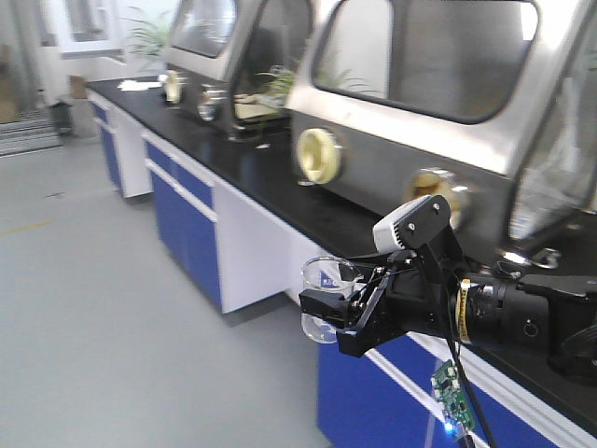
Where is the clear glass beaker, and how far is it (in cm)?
(346, 273), 48.3 cm
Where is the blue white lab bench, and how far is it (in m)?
(242, 210), 1.818 m
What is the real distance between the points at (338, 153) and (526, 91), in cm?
50.5
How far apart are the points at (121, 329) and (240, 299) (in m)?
0.531
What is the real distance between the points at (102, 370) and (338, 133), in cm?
130.9
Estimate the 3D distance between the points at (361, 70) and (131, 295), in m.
1.523
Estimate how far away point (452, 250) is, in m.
0.390
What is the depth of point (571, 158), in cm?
125.4
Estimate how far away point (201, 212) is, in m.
1.817
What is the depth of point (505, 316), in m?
0.331
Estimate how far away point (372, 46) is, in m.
1.826
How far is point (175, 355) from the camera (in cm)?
185.0
